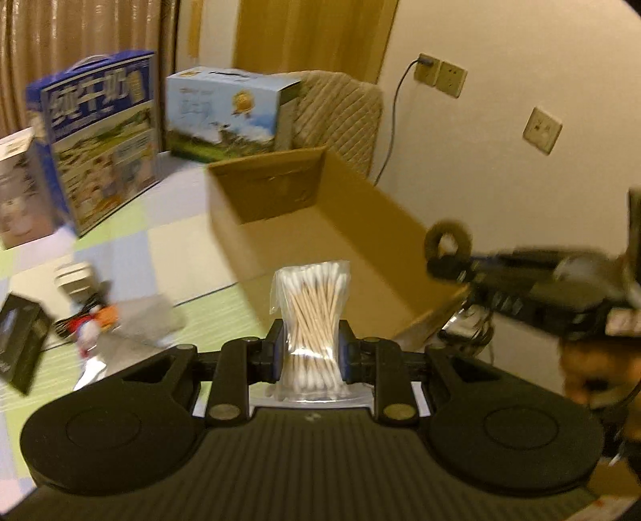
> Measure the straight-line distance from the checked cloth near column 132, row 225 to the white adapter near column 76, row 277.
181 mm
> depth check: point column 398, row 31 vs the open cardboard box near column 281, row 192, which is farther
point column 398, row 31
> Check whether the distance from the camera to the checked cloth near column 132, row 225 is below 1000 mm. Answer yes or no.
yes
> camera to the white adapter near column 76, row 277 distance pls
306 mm
